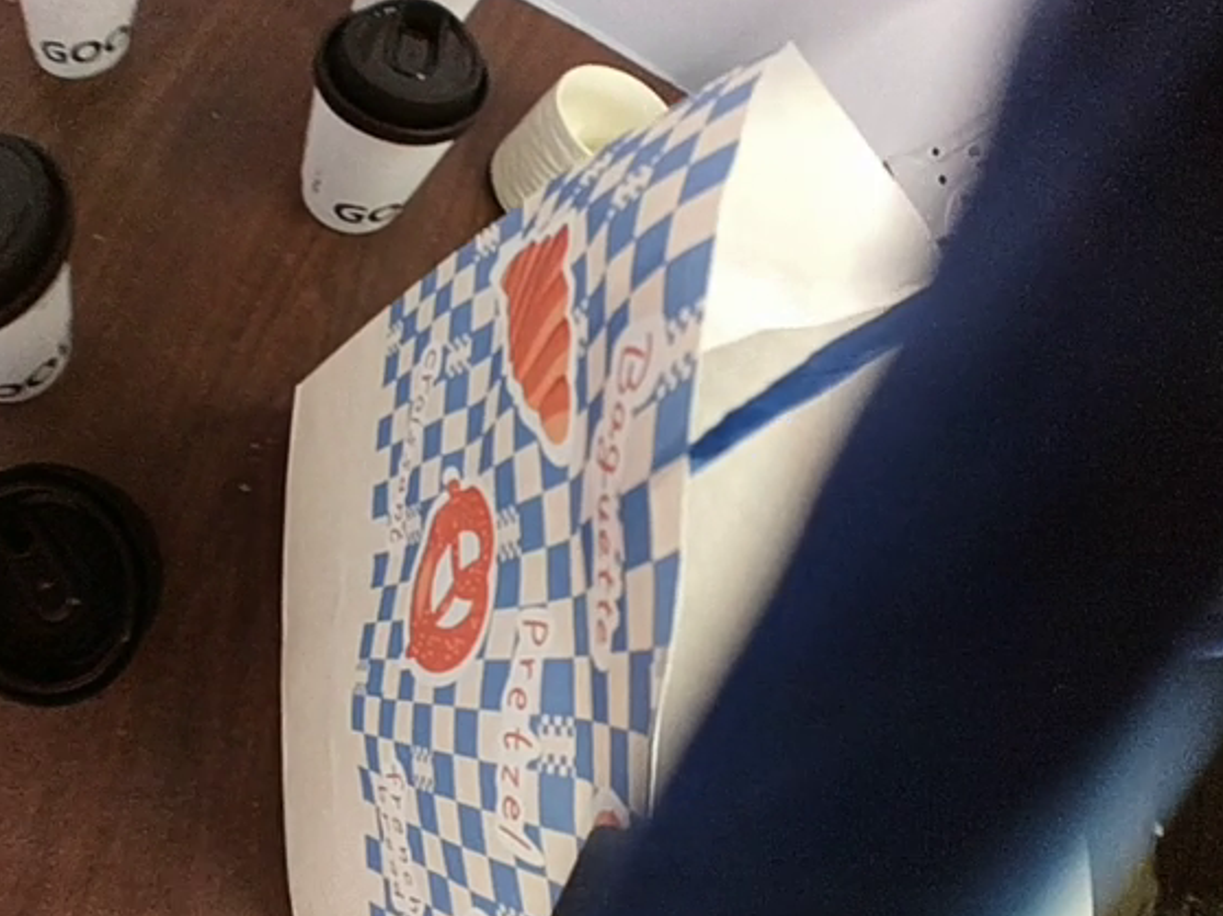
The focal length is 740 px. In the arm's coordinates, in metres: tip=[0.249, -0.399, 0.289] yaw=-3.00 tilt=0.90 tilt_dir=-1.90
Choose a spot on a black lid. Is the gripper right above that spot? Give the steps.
Black lid: pixel (49, 573)
Going straight down, the gripper lands at: (346, 755)
Error right in the picture: about -0.137 m
Error up in the picture: about 0.056 m
Picture right, in the arm's axes = (cos(yaw), sin(yaw)) = (cos(-3.00), sin(-3.00)) = (-0.990, -0.141)
Picture up, in the arm's axes = (-sin(yaw), cos(yaw)) = (0.141, -0.990)
Move = error right * picture right + error up * picture up = -0.137 * (-0.990, -0.141) + 0.056 * (0.141, -0.990) = (0.144, -0.036) m
Target = tip + move = (0.249, -0.399) + (0.144, -0.036) = (0.393, -0.435) m
Length of the move = sqrt(0.144^2 + (-0.036)^2) = 0.148 m
Lined up (within 0.02 m)? 0.148 >= 0.02, so no
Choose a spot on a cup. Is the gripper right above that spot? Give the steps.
Cup: pixel (399, 69)
Going straight down, the gripper lands at: (346, 755)
Error right in the picture: about -0.044 m, ignoring height (the point only appears right of the landing spot because of the viewpoint)
Error up in the picture: about 0.290 m
Picture right, in the arm's axes = (cos(yaw), sin(yaw)) = (cos(-3.00), sin(-3.00)) = (-0.990, -0.141)
Picture up, in the arm's axes = (-sin(yaw), cos(yaw)) = (0.141, -0.990)
Move = error right * picture right + error up * picture up = -0.044 * (-0.990, -0.141) + 0.290 * (0.141, -0.990) = (0.084, -0.281) m
Target = tip + move = (0.249, -0.399) + (0.084, -0.281) = (0.333, -0.680) m
Length of the move = sqrt(0.084^2 + (-0.281)^2) = 0.293 m
Lined up (within 0.02 m)? 0.293 >= 0.02, so no
